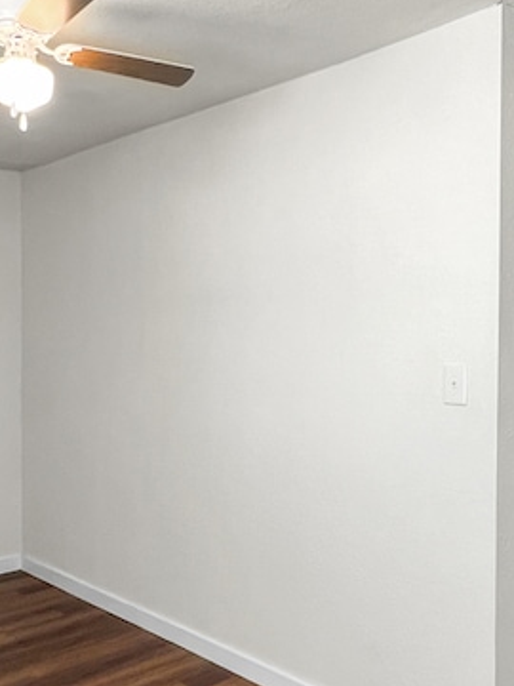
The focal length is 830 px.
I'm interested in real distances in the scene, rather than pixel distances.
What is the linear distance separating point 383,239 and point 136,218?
5.67 feet

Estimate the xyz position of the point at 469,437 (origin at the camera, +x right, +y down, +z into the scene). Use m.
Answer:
(0.71, 0.32, 2.74)

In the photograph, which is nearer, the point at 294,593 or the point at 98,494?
the point at 294,593

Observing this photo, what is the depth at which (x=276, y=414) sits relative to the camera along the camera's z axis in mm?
3515

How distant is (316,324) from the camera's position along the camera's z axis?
11.0 ft

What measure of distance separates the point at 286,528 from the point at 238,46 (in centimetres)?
187

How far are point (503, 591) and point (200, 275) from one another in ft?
6.64

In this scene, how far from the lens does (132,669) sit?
12.2ft

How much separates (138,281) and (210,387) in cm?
82

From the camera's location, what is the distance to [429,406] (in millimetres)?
2880

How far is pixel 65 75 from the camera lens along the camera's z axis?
340cm

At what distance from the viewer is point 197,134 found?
157 inches

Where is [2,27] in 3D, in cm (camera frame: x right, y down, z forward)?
(-71, -87, 247)

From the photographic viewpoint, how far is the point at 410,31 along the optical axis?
9.67ft

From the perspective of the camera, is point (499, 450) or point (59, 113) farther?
point (59, 113)

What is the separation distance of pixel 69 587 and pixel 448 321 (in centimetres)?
313

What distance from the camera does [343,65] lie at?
3.26m

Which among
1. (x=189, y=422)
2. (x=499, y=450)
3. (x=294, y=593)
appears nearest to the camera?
(x=499, y=450)

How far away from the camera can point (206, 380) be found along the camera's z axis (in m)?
3.90

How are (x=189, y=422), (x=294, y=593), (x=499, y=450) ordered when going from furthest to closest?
(x=189, y=422), (x=294, y=593), (x=499, y=450)

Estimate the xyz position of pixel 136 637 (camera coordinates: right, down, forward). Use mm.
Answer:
(-622, 1522, 4143)

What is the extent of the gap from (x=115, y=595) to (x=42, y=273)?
203 centimetres

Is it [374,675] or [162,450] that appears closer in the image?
[374,675]
